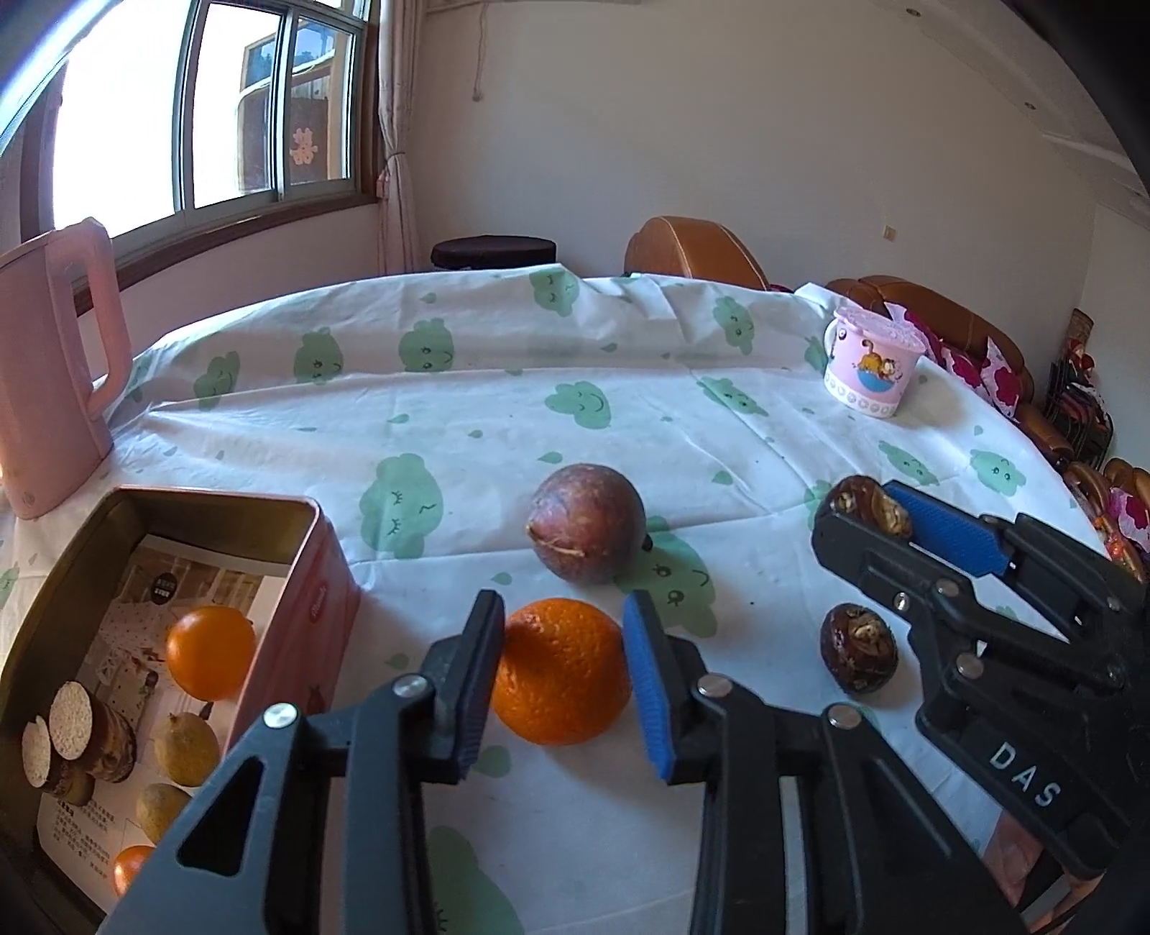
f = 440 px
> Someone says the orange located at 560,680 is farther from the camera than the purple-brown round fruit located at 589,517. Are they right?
no
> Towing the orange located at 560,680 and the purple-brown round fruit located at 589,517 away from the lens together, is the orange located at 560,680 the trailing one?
yes
